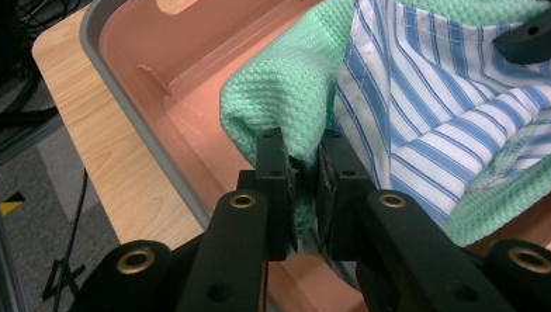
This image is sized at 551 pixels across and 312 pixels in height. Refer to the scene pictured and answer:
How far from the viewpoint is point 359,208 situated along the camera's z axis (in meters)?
0.078

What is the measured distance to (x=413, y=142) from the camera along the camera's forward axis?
10.9cm

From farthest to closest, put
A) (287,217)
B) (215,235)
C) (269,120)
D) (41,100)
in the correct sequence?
(41,100)
(269,120)
(287,217)
(215,235)

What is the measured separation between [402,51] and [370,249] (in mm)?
77

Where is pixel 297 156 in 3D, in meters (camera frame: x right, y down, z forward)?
(0.007, 0.000, 0.100)

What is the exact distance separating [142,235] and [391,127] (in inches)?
7.39

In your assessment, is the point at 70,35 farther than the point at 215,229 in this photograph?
Yes

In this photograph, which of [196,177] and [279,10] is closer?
[196,177]

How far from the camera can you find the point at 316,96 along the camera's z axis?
0.331 feet

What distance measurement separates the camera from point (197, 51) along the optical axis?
0.259m

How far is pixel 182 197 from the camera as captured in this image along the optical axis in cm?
13.2

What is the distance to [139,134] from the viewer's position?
14.7 cm

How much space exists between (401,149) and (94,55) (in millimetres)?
170

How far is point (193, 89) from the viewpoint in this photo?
0.260 metres

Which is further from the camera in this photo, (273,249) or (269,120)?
(269,120)

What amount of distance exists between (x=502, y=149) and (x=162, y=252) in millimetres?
139

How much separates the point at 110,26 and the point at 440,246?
222mm

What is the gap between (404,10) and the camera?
110 millimetres

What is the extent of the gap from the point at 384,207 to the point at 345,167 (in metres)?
0.017

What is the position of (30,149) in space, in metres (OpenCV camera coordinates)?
(-0.840, -0.022, 1.041)

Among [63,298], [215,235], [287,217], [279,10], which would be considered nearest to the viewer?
[215,235]

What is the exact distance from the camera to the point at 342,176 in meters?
0.081

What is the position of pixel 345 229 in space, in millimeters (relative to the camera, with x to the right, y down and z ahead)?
(19, 20, 84)
